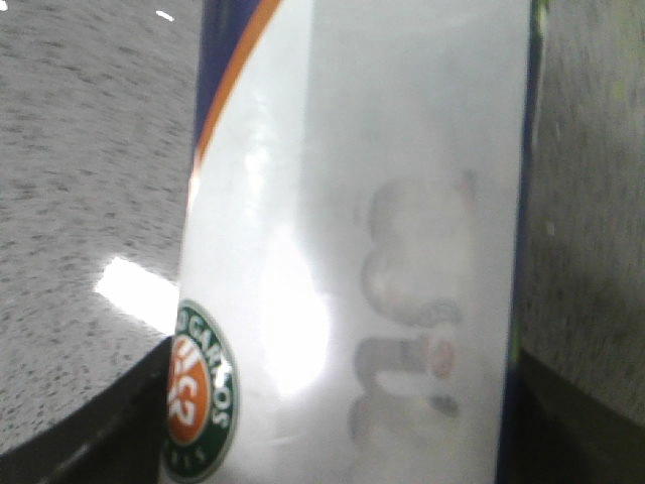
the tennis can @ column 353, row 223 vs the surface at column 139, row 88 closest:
tennis can @ column 353, row 223
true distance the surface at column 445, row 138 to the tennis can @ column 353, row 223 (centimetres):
2.1
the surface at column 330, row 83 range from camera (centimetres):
7.6
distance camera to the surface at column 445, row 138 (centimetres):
8.0
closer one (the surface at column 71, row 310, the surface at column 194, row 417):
surface at column 194, row 417
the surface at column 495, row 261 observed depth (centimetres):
8.6
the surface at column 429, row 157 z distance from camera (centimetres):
8.0
